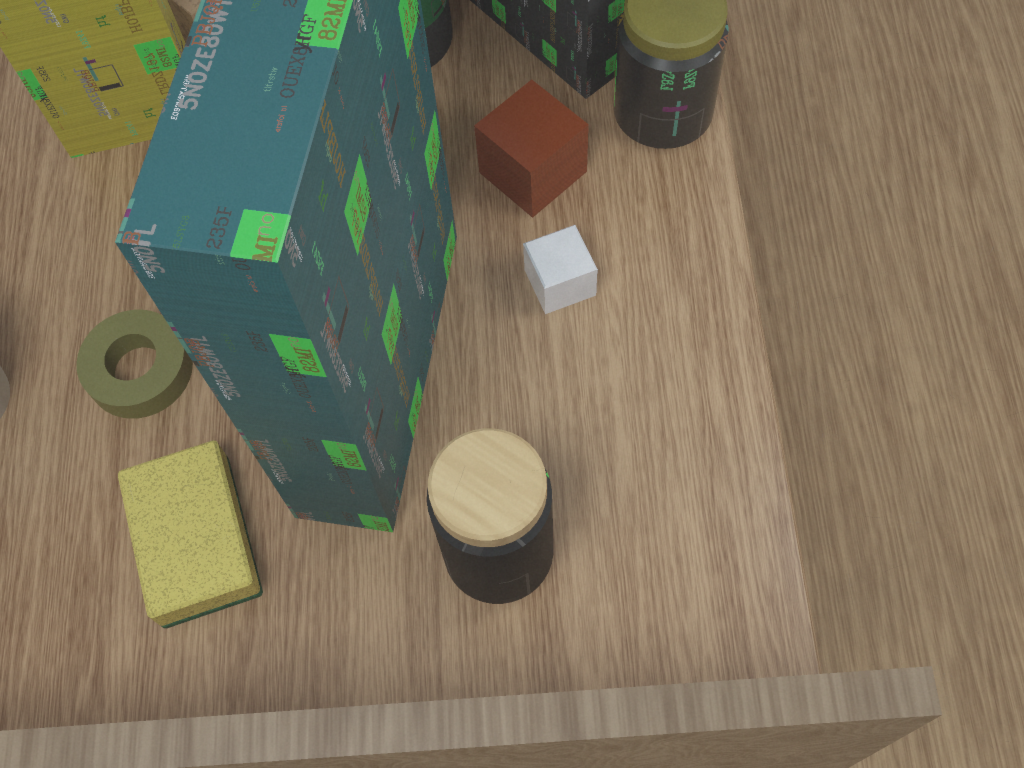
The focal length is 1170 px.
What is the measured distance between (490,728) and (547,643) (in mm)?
170

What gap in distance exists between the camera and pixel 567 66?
2.633 feet

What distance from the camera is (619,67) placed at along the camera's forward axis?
749mm

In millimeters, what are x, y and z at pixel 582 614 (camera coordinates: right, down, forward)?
(40, 130, 661)

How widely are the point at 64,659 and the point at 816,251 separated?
127.5cm

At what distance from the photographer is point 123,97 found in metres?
0.770

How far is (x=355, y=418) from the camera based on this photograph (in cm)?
55.4

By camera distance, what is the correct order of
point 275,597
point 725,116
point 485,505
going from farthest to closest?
1. point 725,116
2. point 275,597
3. point 485,505

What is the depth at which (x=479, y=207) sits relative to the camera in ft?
2.556

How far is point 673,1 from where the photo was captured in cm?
71.3

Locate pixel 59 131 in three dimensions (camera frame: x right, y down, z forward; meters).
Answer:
(-0.302, -0.169, 0.783)

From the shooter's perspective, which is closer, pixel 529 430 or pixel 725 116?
pixel 529 430

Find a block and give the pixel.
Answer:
(560,269)

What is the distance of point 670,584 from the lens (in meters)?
0.667

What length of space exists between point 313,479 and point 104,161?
0.328 metres

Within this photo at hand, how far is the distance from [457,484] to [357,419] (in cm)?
5.8

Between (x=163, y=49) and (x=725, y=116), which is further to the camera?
(x=725, y=116)

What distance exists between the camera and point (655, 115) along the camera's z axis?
2.480 ft
